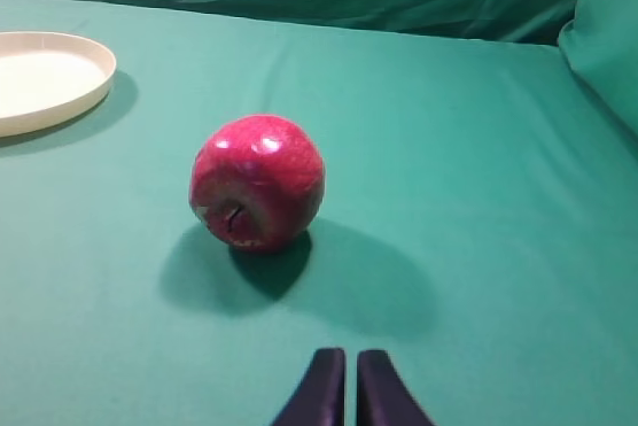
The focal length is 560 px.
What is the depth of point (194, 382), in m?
0.274
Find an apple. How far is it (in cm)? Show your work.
Position in the image: (257, 183)
Edge pixels: (207, 228), (309, 138)
Span in pixels = sqrt((309 - 207)^2 + (228 - 138)^2) = 136 px
Physical span: about 7.8 cm
Depth = focal length * physical span / span in pixels = 560 * 7.8 / 136 = 32.1 cm
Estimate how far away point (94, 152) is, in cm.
42.8
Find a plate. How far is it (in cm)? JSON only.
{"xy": [38, 85], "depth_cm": 50.1}
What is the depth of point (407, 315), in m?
0.316
